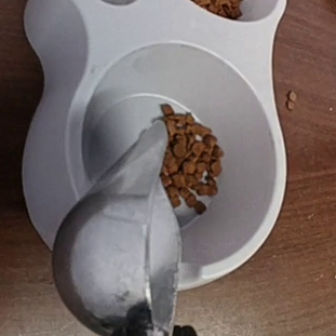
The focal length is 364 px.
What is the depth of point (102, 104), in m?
0.217
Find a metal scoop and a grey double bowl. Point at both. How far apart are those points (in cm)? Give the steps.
Metal scoop: at (117, 257), depth ≈ 9.5 cm
Grey double bowl: at (59, 26), depth ≈ 18.7 cm
Offset in the image plane ≈ 10.6 cm
Depth offset = 18.7 - 9.5 = 9.2 cm
Straight-line distance = √(offset in the image plane² + depth offset²) = √(10.6² + 9.2²) = 14.0 cm
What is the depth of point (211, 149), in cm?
24.7
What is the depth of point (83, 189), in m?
0.160
